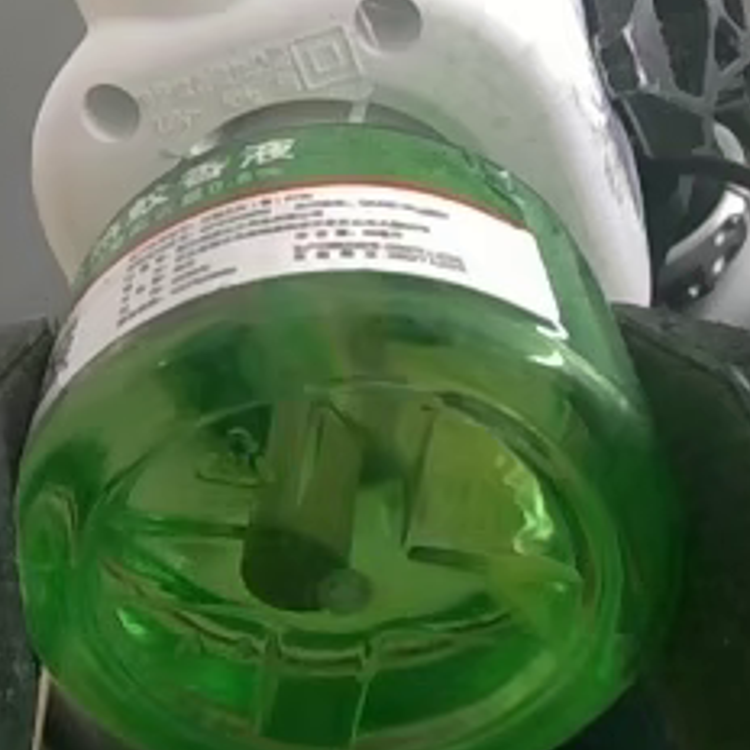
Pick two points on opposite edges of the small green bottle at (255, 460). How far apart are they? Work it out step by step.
Actual size ≈ 3.9 cm
Endpoints: (24, 460), (661, 460)
Apparent size = 661 − 24 = 637 px
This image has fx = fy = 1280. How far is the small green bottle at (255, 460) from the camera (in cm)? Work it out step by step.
Distance = focal length × actual size ÷ apparent size = 1280 × 3.9 ÷ 637 = 7.8 cm
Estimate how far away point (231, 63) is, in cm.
11.5
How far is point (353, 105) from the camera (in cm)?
11.2
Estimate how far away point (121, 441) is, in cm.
8.0
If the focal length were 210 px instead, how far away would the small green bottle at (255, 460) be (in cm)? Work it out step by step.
Distance = focal length × actual size ÷ apparent size = 210 × 3.9 ÷ 637 = 1.3 cm
